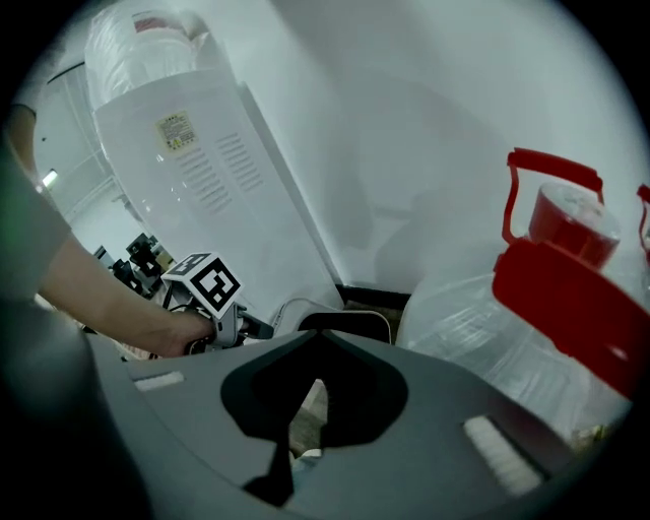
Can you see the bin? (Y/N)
Y
